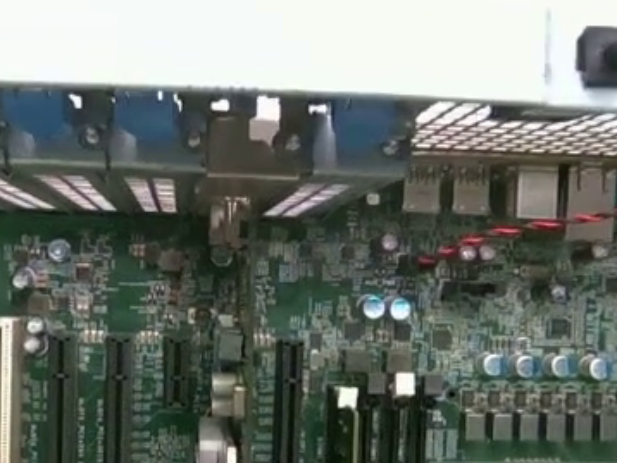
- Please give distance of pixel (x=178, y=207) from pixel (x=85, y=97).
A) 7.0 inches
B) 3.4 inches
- B) 3.4 inches
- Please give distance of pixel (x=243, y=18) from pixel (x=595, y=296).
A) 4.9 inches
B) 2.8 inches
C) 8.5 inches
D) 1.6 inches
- C) 8.5 inches
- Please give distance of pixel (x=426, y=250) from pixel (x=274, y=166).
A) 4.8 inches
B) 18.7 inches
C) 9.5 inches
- A) 4.8 inches
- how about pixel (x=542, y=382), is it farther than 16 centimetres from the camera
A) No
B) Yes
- B) Yes
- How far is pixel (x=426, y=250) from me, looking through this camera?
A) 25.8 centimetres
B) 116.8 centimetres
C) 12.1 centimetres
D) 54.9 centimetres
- A) 25.8 centimetres
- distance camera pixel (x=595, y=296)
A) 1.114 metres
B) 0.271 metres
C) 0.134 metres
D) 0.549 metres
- B) 0.271 metres
